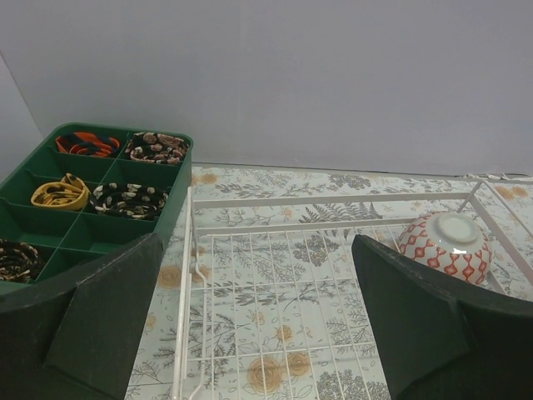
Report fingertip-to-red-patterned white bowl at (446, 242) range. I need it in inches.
13.8 inches
